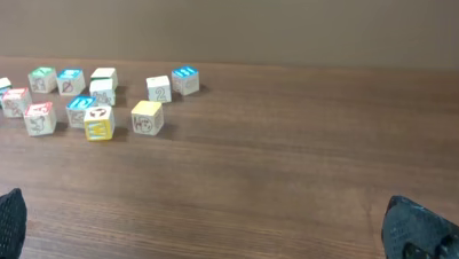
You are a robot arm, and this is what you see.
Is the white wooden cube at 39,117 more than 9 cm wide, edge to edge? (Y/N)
N.
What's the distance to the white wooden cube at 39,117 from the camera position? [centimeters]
46.0 cm.
